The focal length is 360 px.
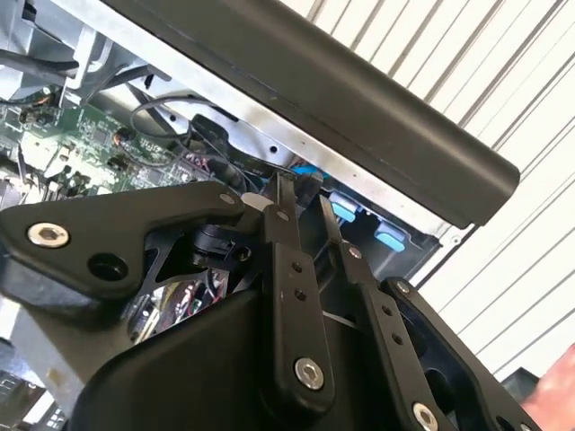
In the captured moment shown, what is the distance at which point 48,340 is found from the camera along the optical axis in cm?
6.2

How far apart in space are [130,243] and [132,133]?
0.279 metres

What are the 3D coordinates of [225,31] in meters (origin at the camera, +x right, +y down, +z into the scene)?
(-0.025, -0.074, 0.144)

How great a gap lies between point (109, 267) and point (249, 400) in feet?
0.125

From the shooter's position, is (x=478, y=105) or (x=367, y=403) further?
(x=478, y=105)

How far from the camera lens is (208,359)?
0.067 metres

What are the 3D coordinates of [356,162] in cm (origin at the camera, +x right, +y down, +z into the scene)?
(3.2, -2.4, 16.4)

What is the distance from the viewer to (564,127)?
11.84 inches

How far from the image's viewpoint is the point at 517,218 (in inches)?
13.37

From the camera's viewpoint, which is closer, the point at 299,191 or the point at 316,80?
the point at 316,80

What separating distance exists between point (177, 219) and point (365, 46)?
25.1 centimetres

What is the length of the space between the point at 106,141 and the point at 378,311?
31.6cm

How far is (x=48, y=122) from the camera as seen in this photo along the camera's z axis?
32.6cm

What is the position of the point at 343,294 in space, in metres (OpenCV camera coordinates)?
(0.018, 0.025, 0.111)

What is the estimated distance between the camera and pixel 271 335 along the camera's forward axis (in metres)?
0.072

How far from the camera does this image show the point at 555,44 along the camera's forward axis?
27.5 centimetres

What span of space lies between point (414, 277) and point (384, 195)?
5.3 cm

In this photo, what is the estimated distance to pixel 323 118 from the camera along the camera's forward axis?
6.12 inches

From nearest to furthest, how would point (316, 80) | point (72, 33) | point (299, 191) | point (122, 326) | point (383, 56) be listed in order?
point (122, 326), point (316, 80), point (299, 191), point (72, 33), point (383, 56)

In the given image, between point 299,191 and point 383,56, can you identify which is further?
point 383,56

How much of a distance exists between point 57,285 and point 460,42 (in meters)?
0.317

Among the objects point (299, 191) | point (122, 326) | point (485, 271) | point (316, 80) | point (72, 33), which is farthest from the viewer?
point (485, 271)

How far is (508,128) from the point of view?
1.002 feet
